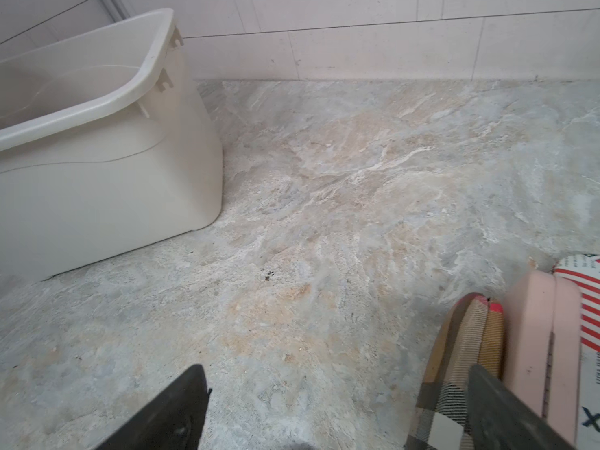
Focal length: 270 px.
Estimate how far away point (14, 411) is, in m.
0.276
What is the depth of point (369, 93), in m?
0.478
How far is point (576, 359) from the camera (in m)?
0.155
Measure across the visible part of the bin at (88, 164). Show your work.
Actual size ≈ 26.3 cm
Edges: (38, 49), (106, 257)
Apparent size = √((106 − 38)² + (257 − 49)²) = 219 px
